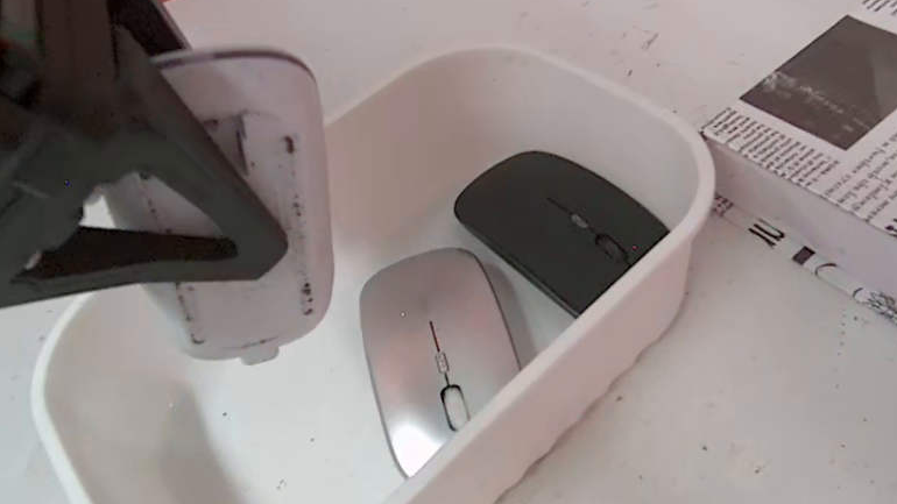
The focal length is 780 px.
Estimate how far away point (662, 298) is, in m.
0.296
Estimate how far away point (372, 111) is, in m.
0.373
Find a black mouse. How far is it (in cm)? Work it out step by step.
Pixel: (546, 212)
Endpoints: (516, 270), (595, 174)
Size in pixels = sqrt((595 - 516)**2 + (270 - 174)**2) = 124 px
Actual size ~ 5.6 cm
Distance = focal length * actual size / size in pixels = 780 * 5.6 / 124 = 35.2 cm
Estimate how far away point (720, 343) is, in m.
0.316
